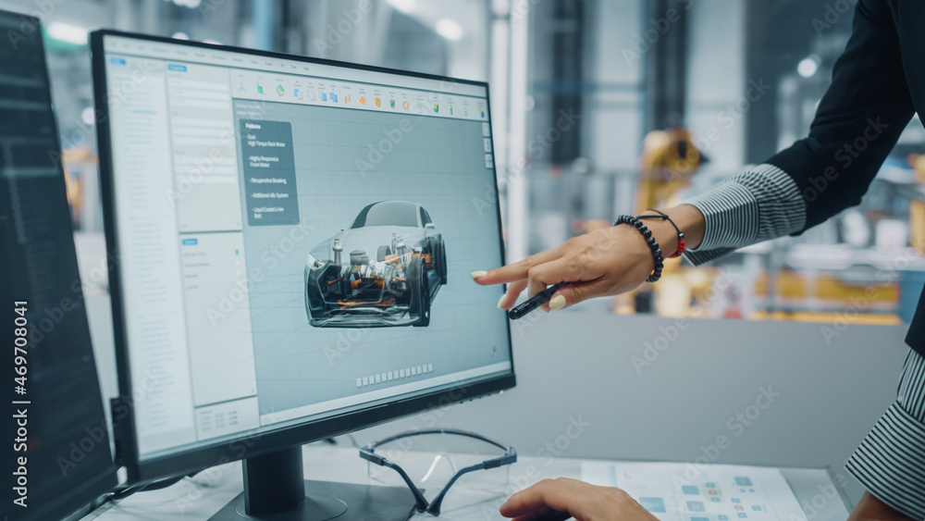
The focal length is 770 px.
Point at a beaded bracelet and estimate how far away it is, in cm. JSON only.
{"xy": [650, 244], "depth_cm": 70.9}
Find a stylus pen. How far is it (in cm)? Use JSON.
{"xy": [535, 302], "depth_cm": 64.5}
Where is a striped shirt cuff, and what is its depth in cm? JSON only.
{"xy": [747, 212], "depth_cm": 78.0}
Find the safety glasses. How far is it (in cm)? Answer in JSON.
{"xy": [437, 462], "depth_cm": 83.7}
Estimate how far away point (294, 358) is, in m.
0.618
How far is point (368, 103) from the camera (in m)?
0.679
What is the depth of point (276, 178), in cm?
61.5
